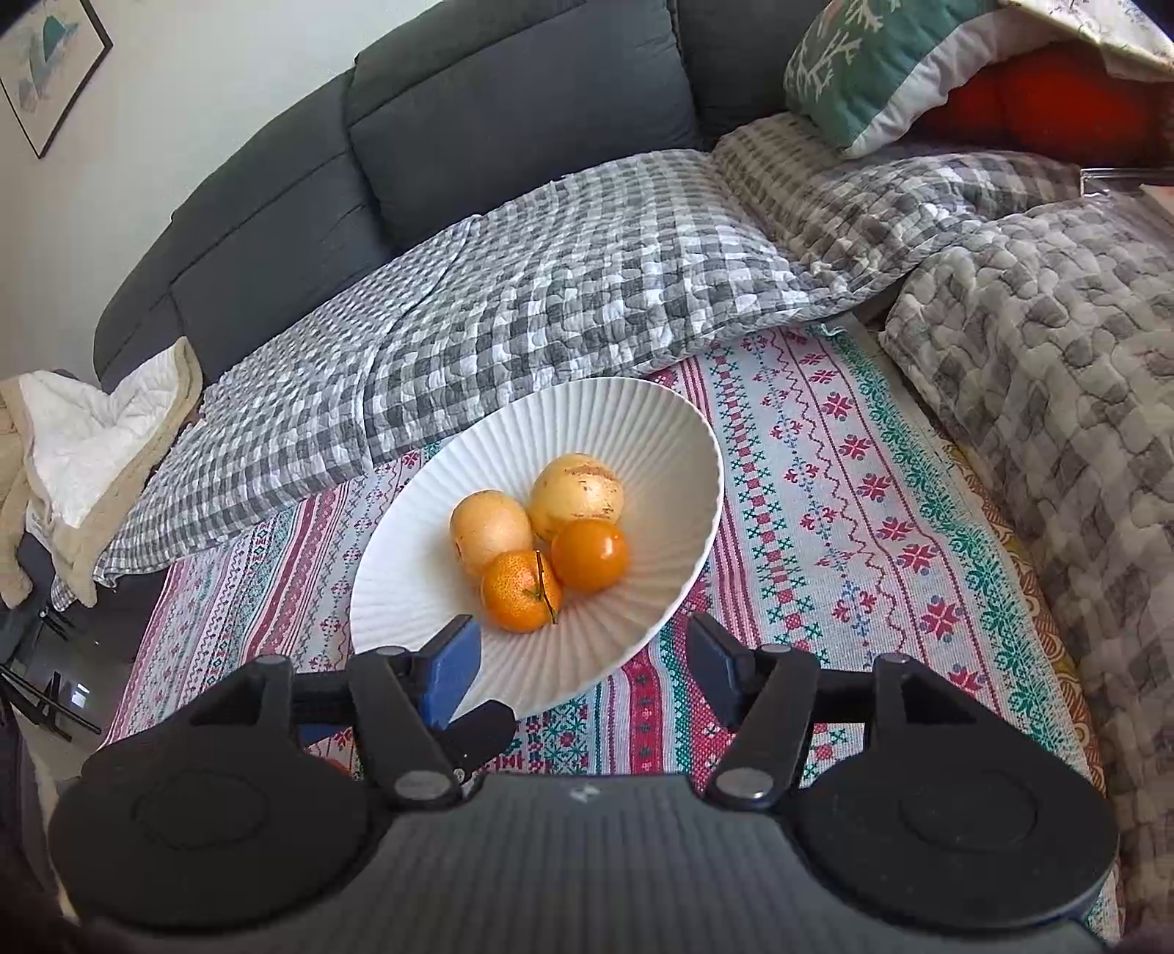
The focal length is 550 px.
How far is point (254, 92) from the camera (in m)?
0.804
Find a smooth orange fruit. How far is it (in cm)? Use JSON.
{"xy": [589, 556], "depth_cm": 23.6}
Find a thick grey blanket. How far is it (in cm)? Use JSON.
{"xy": [1028, 368], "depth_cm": 17.7}
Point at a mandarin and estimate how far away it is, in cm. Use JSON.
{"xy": [519, 591], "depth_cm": 23.9}
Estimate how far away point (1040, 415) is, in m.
0.172
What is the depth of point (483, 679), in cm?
22.6
